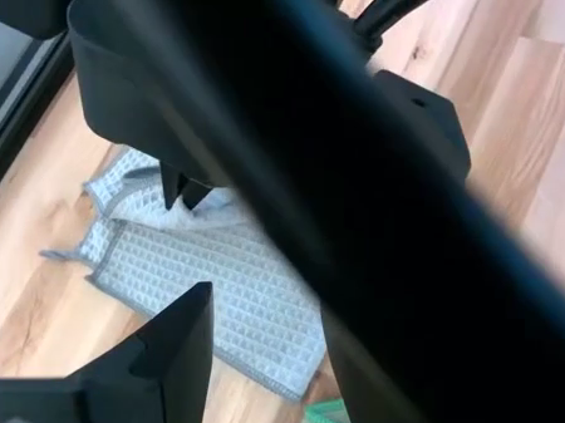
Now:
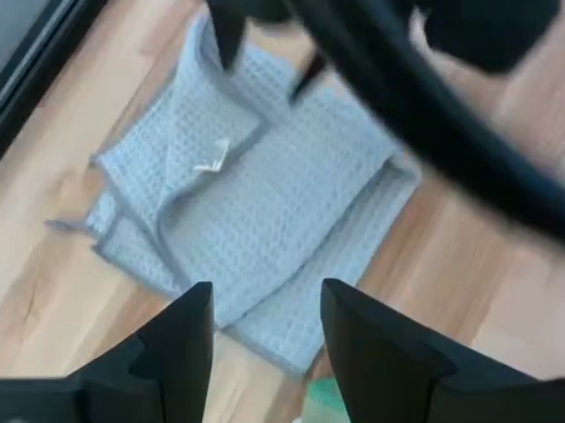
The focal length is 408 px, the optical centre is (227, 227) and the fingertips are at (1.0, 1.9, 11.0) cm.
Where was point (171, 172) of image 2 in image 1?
[161, 200]
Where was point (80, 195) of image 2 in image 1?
[74, 224]
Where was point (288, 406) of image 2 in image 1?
out of view
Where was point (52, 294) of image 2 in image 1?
[48, 324]
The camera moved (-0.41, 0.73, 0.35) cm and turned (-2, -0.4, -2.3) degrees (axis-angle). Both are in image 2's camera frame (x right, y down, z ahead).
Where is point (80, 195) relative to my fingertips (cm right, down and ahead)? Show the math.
In image 1: (74, 224)
Lens distortion: small
Without the rotation = (74, 224) rotated by (2, 0.4, 2.3) degrees = (78, 204)
Parallax in y = 204 - 195 = 9 px, too small to triangulate
Depth by eye ~ 34.0 cm
Right of the camera = (x - centre x) * depth / focal length = (80 - 227) * 34.0 / 408 = -12.2 cm
Down from the camera = (y - centre y) * depth / focal length = (195 - 227) * 34.0 / 408 = -2.7 cm
From the fingertips = (right, down, depth) - fingertips = (-12.2, -2.7, 34.0) - (1.0, 1.9, 11.0) = (-13.2, -4.6, 23.0) cm
If I closed now, would that point be between the fingertips? no
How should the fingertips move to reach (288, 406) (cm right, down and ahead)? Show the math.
In image 1: out of view, so can't triangulate
Depth by eye ~ 24.5 cm
Right of the camera = (x - centre x) * depth / focal length = (288 - 227) * 24.5 / 408 = 3.7 cm
Down from the camera = (y - centre y) * depth / focal length = (406 - 227) * 24.5 / 408 = 10.7 cm
From the fingertips = (right, down, depth) - fingertips = (3.7, 10.7, 24.5) - (1.0, 1.9, 11.0) = (2.7, 8.8, 13.5) cm
If I closed now, would that point be between the fingertips? no
